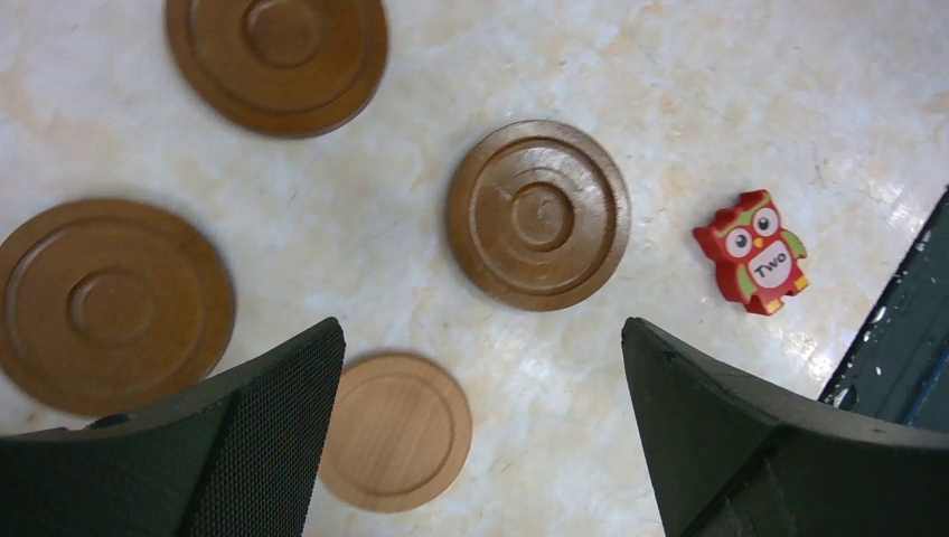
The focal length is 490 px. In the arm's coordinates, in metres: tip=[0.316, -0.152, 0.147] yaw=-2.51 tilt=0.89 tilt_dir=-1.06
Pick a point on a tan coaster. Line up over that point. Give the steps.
Tan coaster: at (116, 312)
Where the gripper would land: (448, 305)
Error right in the image ≈ -0.167 m
Error up in the image ≈ -0.002 m
Image right, in the arm's axes = (cos(yaw), sin(yaw)) = (cos(-2.51), sin(-2.51)) = (-0.807, -0.590)
Image up, in the arm's axes = (-sin(yaw), cos(yaw)) = (0.590, -0.807)
Move = error right · image right + error up · image up = -0.167 · (-0.807, -0.590) + (-0.002) · (0.590, -0.807) = (0.134, 0.100) m
Target = tip + move = (0.316, -0.152) + (0.134, 0.100) = (0.450, -0.052) m
Distance to move = √(0.134² + 0.100²) = 0.167 m
Lined up already (within 0.02 m)? 0.167 ≥ 0.02, so no
